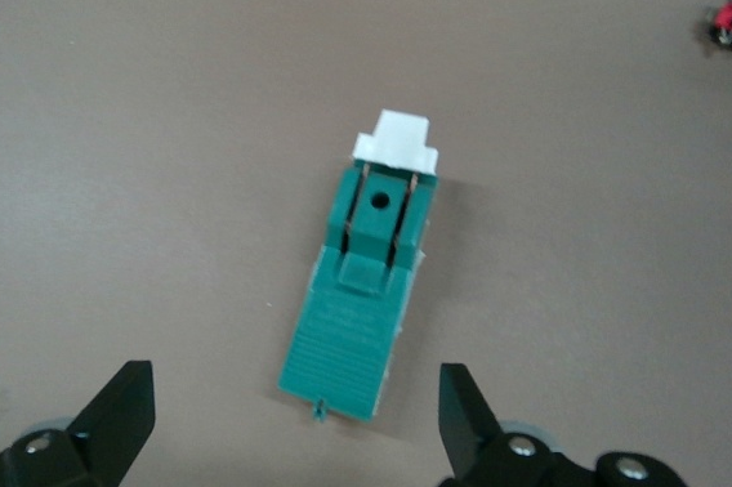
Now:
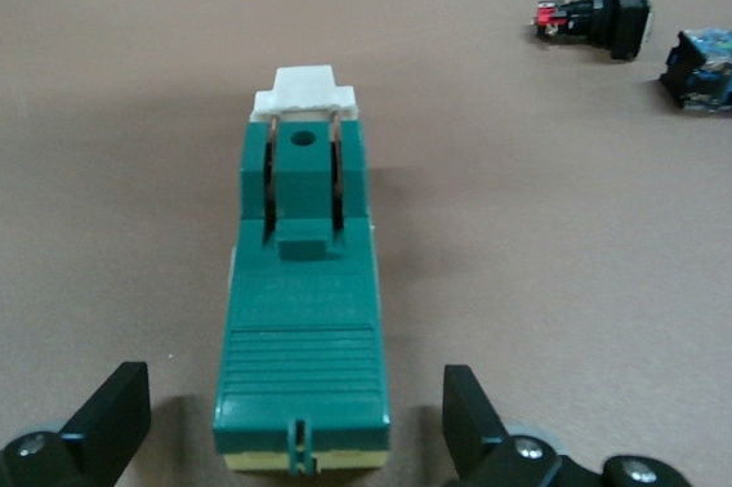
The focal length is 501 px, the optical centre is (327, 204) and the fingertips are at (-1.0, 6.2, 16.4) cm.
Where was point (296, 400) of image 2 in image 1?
[322, 388]
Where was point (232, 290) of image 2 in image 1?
[307, 298]
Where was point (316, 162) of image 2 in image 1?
[382, 228]
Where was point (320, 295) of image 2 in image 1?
[357, 324]
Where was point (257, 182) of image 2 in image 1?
[337, 231]
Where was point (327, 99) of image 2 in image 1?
[412, 162]
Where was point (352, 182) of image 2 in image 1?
[403, 250]
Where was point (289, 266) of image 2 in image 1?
[344, 295]
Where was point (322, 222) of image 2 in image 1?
[378, 263]
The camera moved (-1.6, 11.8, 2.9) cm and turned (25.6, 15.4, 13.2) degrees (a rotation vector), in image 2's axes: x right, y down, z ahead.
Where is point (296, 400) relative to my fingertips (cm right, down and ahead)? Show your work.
Match in image 1: (322, 388)
Lens distortion: small
With the camera's turn undone = (322, 388) rotated by (-25.6, -15.4, -13.2) degrees = (249, 744)
Shift in y = 744 - 400 = 344 px
Pixels from centre = 744 - 204 = 540 px
Depth = (focal length * move down - pixels from centre * move ahead) / shift = (501 * 11.8 - 540 * 2.9) / 344 = (5911.8 - 1566) / 344 = 4345.8 / 344 = 12.6 cm
Right of the camera = (x - centre x) * depth / focal length = (296 - 327) * 12.6 / 501 = -0.8 cm
Down from the camera = (y - centre y) * depth / focal length = (400 - 204) * 12.6 / 501 = 4.9 cm
From the fingertips = (right, down, depth) - fingertips = (-0.8, 4.9, 12.6) - (-1.0, 6.2, 16.4) = (0.2, -1.3, -3.8) cm
Between the fingers? maybe
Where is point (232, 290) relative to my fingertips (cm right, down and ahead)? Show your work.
Match in image 1: (307, 298)
Lens distortion: small
With the camera's turn undone = (307, 298) rotated by (-25.6, -15.4, -13.2) degrees = (205, 604)
Shift in y = 604 - 290 = 314 px
Pixels from centre = 604 - 204 = 400 px
Depth = (focal length * move down - pixels from centre * move ahead) / shift = (501 * 11.8 - 400 * 2.9) / 314 = (5911.8 - 1160) / 314 = 4751.8 / 314 = 15.1 cm
Right of the camera = (x - centre x) * depth / focal length = (232 - 327) * 15.1 / 501 = -2.9 cm
Down from the camera = (y - centre y) * depth / focal length = (290 - 204) * 15.1 / 501 = 2.6 cm
From the fingertips = (right, down, depth) - fingertips = (-2.9, 2.6, 15.1) - (-1.0, 6.2, 16.4) = (-1.9, -3.6, -1.3) cm
Between the fingers? no
